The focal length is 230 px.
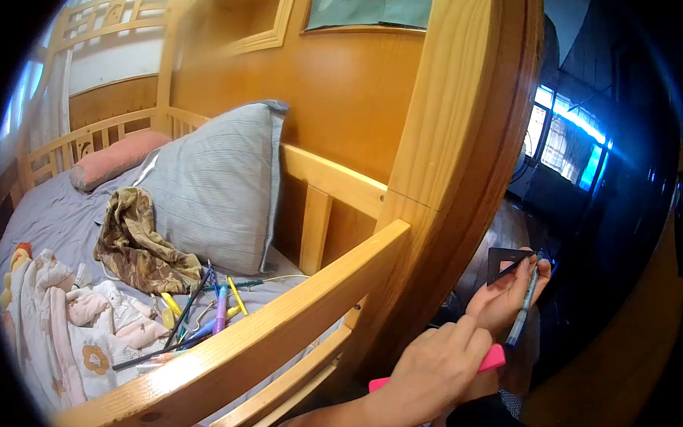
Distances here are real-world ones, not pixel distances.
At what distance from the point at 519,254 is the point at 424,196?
13.3cm

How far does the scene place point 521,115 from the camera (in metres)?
0.233

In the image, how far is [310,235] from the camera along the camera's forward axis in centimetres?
50.8

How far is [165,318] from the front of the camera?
0.306 meters

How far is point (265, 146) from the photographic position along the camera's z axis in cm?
46.1

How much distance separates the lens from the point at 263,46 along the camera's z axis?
49.6 centimetres

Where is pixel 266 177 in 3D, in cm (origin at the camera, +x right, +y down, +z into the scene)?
(-15.9, -7.7, 46.9)

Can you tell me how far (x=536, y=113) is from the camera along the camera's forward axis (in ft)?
9.532

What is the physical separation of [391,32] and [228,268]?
576 millimetres

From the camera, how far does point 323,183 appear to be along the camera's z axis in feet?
1.443

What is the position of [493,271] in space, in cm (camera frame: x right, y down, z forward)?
(16.3, 6.0, 20.3)

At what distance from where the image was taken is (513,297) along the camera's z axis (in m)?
0.185

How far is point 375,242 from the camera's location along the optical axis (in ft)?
0.718

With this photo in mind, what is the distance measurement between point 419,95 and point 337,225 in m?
0.341

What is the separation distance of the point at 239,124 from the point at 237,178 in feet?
0.407

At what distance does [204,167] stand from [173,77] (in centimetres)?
159.1

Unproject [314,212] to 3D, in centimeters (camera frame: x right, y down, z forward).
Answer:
(-5.7, -0.3, 48.0)

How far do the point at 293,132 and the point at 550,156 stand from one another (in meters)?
3.637
